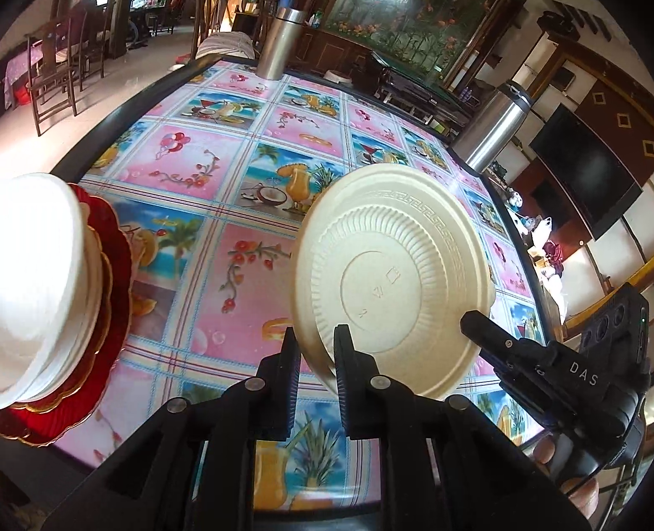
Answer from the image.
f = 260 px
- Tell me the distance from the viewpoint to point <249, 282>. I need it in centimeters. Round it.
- around 21 cm
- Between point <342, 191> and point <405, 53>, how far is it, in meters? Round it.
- around 3.56 m
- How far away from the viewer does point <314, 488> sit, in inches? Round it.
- around 5 in
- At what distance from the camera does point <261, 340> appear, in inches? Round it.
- around 7 in
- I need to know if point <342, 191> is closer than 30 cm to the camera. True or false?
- true
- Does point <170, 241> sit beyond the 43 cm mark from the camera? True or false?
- false
